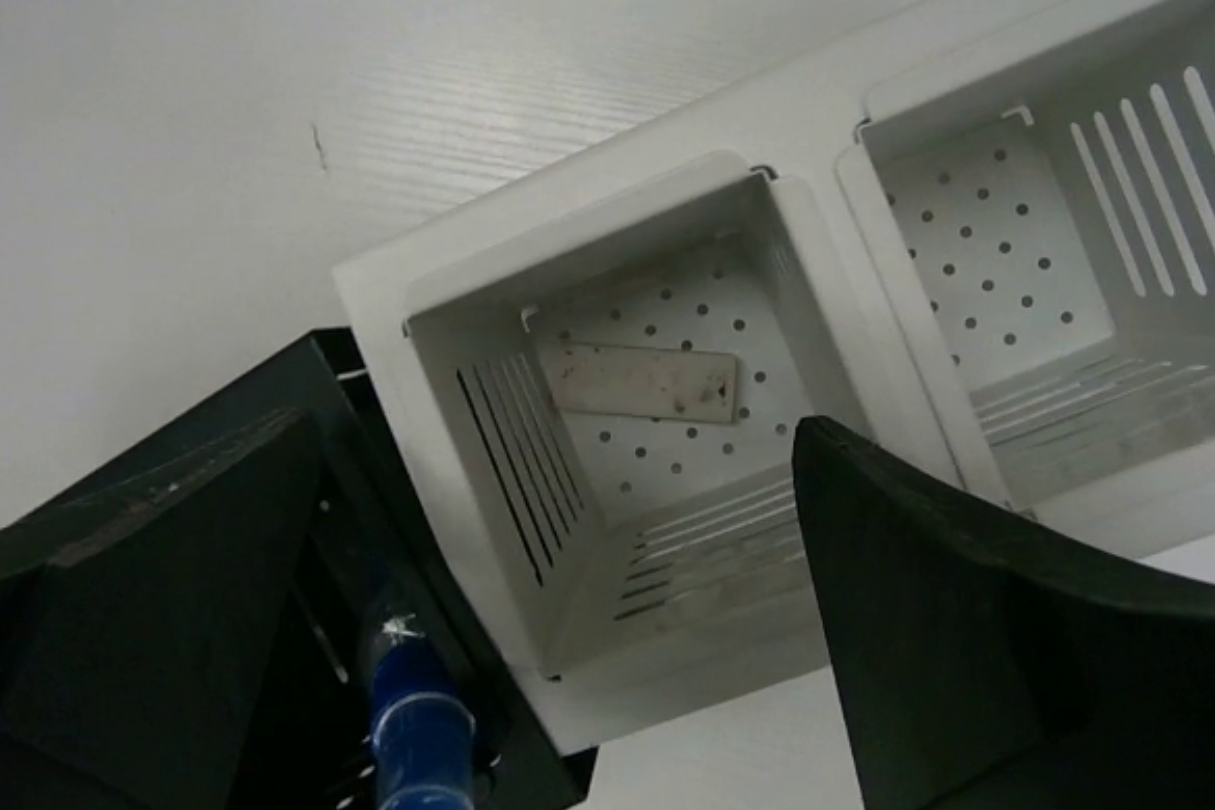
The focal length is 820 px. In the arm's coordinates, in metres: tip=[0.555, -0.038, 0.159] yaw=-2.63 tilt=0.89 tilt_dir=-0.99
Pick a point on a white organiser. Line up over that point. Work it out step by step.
White organiser: at (960, 231)
Where the gripper would land: (594, 393)
Offset right in the picture ≈ 0.110 m
Offset up in the picture ≈ 0.049 m
Picture right, in the arm's axes = (cos(yaw), sin(yaw)) = (cos(-2.63), sin(-2.63)) = (-0.872, -0.490)
Picture up, in the arm's axes = (-sin(yaw), cos(yaw)) = (0.490, -0.872)
Move = offset right × picture right + offset up × picture up = 0.110 × (-0.872, -0.490) + 0.049 × (0.490, -0.872) = (-0.072, -0.097) m
Goal = tip + move = (0.555, -0.038) + (-0.072, -0.097) = (0.483, -0.135) m
Length of the move = √((-0.072)² + (-0.097)²) = 0.121 m
Already lined up (within 0.02 m)? 0.121 ≥ 0.02, so no
